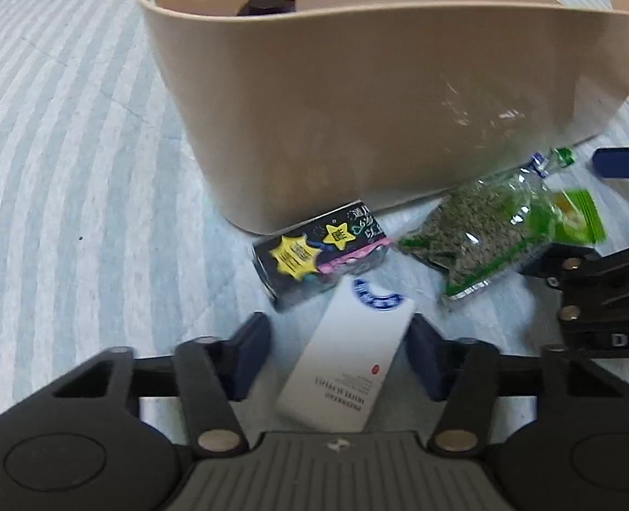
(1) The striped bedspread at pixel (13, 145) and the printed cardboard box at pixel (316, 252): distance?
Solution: around 20.5 centimetres
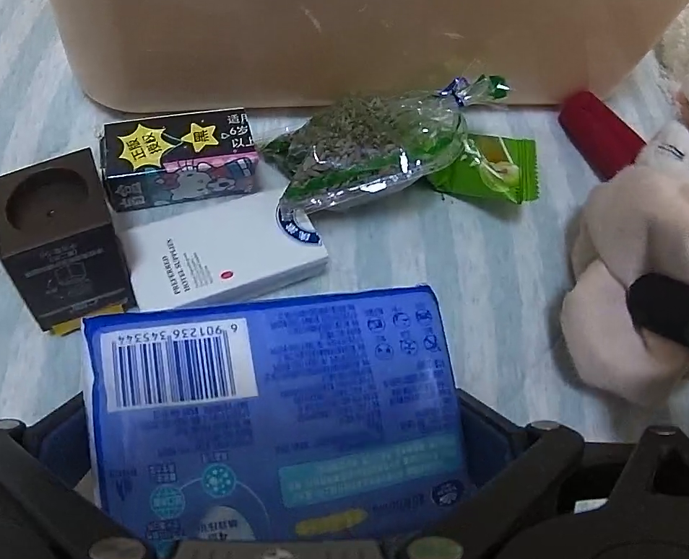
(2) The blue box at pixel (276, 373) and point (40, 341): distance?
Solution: around 8.0 centimetres
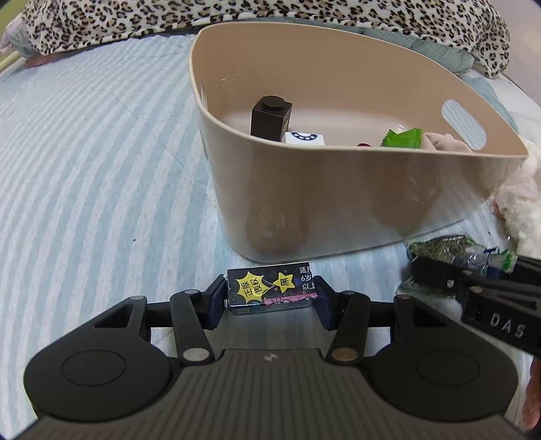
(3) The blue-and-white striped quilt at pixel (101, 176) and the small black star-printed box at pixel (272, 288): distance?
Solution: around 18.4 centimetres
